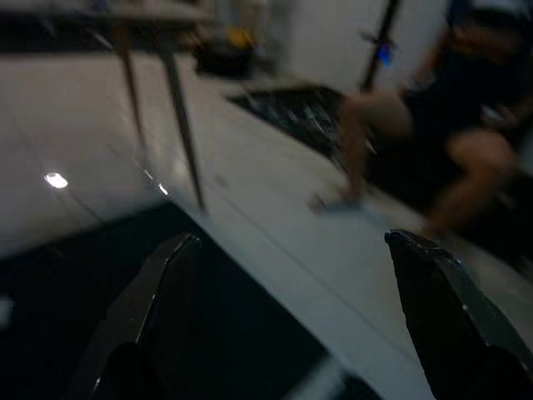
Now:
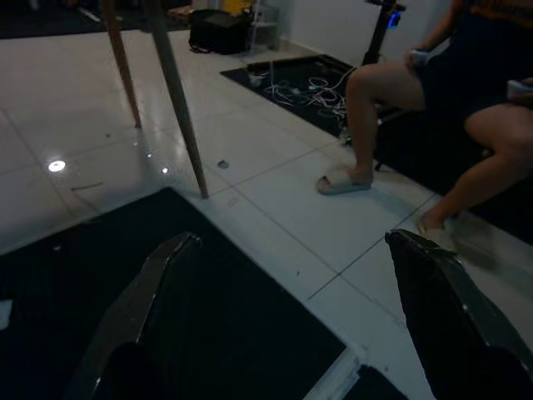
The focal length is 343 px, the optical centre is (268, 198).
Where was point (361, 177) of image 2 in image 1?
[353, 197]
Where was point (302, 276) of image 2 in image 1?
[293, 287]
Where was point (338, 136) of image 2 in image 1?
[332, 159]
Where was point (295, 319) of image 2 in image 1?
[284, 328]
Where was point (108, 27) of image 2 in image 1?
[121, 50]
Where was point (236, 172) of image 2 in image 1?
[234, 189]
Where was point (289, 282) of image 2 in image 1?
[280, 292]
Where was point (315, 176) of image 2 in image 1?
[307, 195]
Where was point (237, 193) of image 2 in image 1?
[234, 209]
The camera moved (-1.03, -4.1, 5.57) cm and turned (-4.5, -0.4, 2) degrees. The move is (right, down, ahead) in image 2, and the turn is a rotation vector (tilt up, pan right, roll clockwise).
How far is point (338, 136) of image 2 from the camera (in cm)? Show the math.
Match in image 1: (332, 159)
Lens distortion: small
Corrected for the turn = (332, 159) rotated by (4.5, 0.4, -2) degrees = (333, 129)
Parallax in y = 129 - 136 = -7 px, too small to triangulate
Estimated depth: about 166.1 cm
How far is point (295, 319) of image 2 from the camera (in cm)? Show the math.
Match in image 1: (284, 328)
Lens distortion: small
Corrected for the turn = (284, 328) rotated by (4.5, 0.4, -2) degrees = (290, 297)
Parallax in y = 297 - 319 = -22 px
Pixels from centre = 297 - 198 = 99 px
Depth = (focal length * move down - pixels from centre * move ahead) / parallax = (343 * (-4.1) - 99 * 5.57) / (-22) = (-1406.3 - 551.43) / (-22) = -1957.73 / (-22) = 89.0 cm
